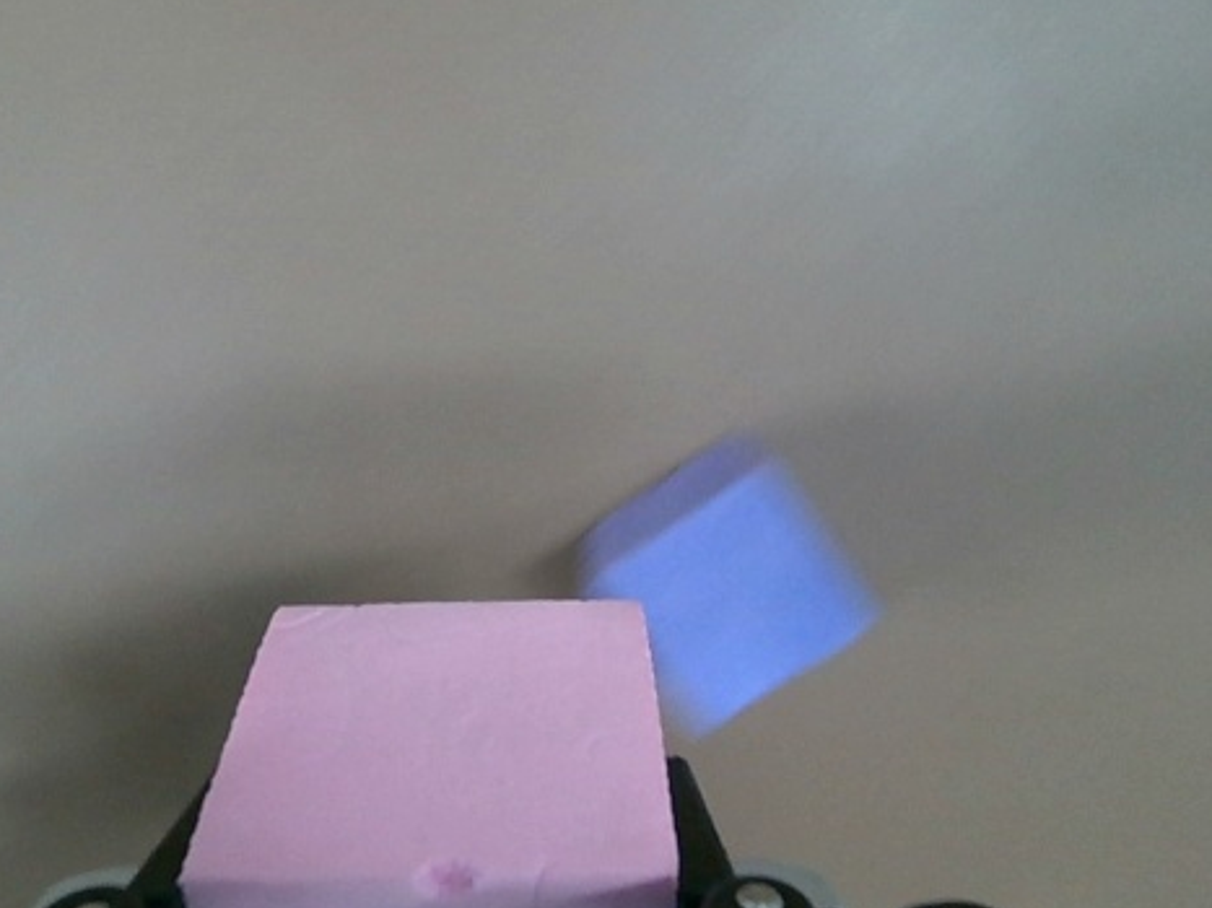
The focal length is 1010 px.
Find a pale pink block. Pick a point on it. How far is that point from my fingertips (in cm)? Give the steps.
Where the fingertips would meet: pixel (454, 795), depth ≈ 16.4 cm
Pale pink block: pixel (429, 860), depth ≈ 11.5 cm
Ahead = object depth − fingertip depth = 11.5 − 16.4 = -4.9 cm
Right of the fingertips ≈ 0.0 cm
Down from the fingertips ≈ -1.0 cm
Distance = √(ahead² + right² + down²) = √((-4.9)² + 0.0² + (-1.0)²) = 5.0 cm
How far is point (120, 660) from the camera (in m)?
0.363
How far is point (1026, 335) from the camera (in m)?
0.329
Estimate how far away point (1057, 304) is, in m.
0.327
